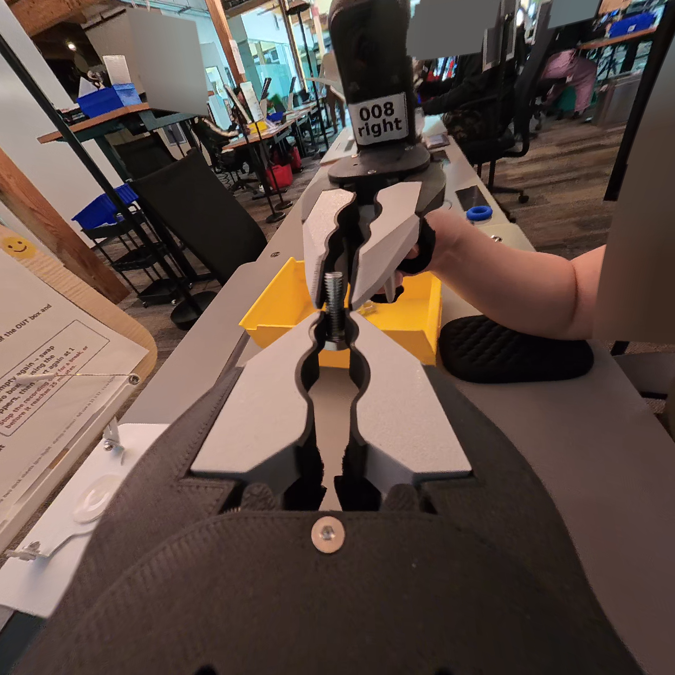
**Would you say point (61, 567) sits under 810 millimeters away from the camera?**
yes

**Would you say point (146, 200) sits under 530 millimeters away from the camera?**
no

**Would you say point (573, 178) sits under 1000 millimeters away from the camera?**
no

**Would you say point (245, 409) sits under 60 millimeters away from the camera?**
no

